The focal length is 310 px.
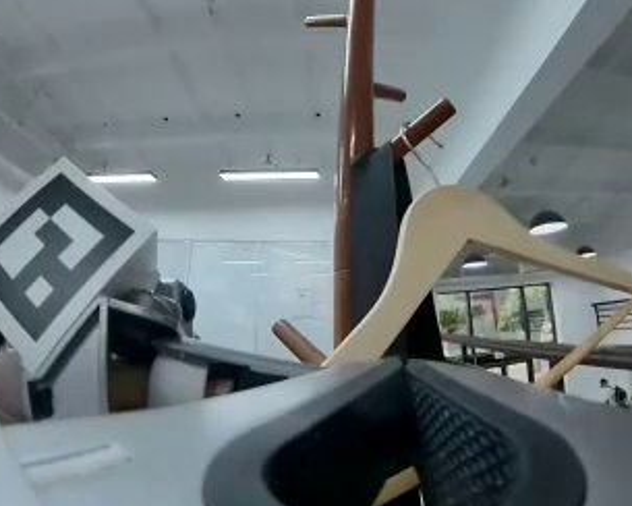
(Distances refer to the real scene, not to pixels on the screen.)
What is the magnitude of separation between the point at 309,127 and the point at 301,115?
26.8 centimetres

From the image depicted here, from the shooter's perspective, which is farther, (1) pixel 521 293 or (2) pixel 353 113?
(1) pixel 521 293

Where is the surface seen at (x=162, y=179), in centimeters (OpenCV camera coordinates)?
(-261.6, -115.9, 520.9)

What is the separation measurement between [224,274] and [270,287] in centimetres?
70.6

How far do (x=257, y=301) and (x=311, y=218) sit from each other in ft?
4.622

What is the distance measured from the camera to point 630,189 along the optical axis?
3.599 m

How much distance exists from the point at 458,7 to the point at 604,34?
1.664 metres

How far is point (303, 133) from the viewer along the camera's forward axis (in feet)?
13.457

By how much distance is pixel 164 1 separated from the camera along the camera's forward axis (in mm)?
2247

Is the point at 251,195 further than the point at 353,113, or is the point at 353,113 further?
the point at 251,195

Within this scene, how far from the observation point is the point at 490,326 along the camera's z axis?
5.496 meters

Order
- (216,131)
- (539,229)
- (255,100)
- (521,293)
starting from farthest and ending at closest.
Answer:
(521,293) > (216,131) > (255,100) > (539,229)

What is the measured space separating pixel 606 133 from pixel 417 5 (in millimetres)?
3059

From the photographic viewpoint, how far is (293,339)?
0.908 feet

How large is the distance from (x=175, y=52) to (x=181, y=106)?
0.935m

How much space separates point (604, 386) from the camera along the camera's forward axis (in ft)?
12.594

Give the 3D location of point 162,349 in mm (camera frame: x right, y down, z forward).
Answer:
(-51, 32, 104)

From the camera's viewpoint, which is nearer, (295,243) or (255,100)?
(255,100)

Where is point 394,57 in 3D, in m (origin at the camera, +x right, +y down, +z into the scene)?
(0.679, -1.895, 2.603)

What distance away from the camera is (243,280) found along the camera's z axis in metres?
4.576

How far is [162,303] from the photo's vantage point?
5.08 inches

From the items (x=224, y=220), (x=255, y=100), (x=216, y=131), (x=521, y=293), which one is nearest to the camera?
(x=255, y=100)

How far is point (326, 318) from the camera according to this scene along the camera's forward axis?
4.260 metres
